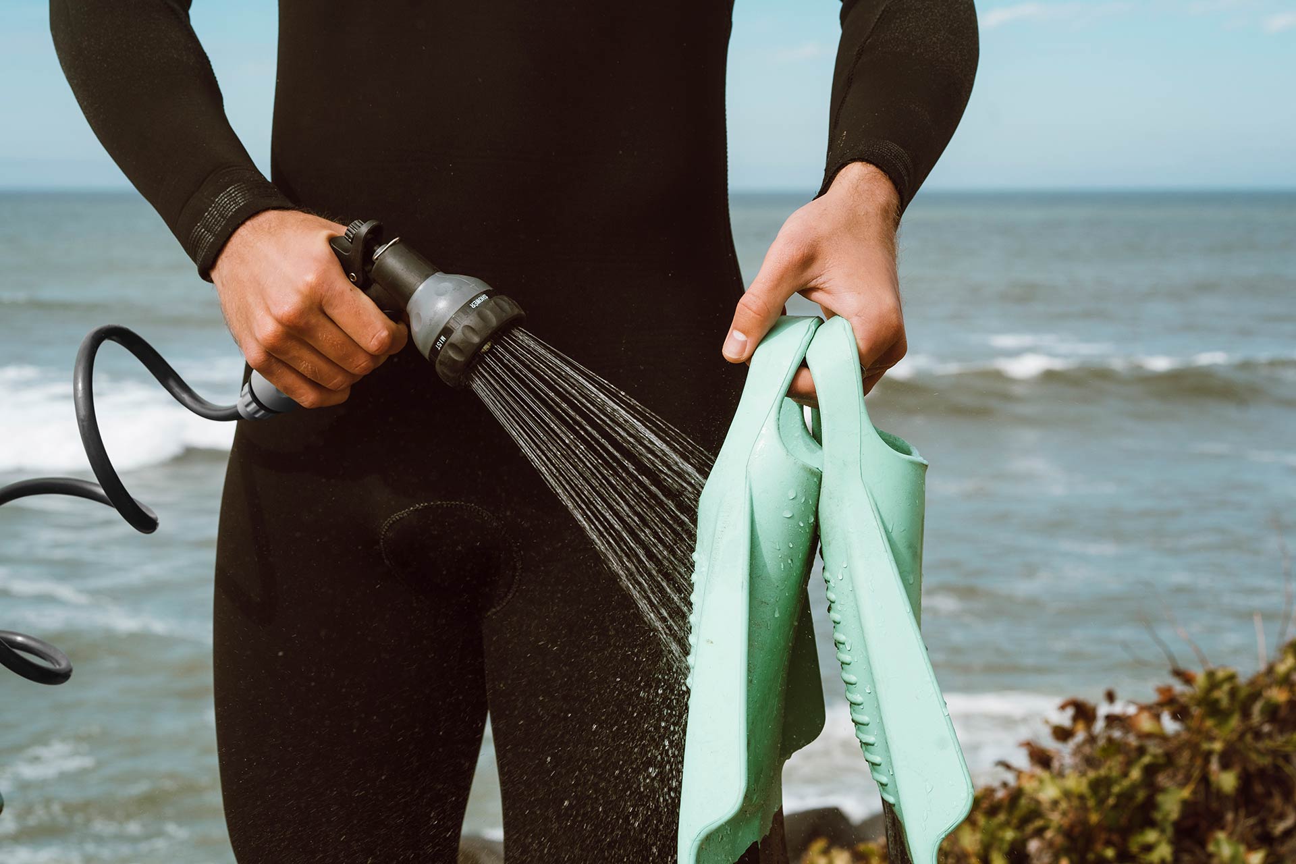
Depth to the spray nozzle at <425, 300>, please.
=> Close to 1.10 meters.
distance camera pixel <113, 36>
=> Somewhere near 1.21 meters.
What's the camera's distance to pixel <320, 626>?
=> About 1.24 meters from the camera.
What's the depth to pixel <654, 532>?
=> It's about 1.22 meters away.
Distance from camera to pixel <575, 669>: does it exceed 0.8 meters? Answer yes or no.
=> yes
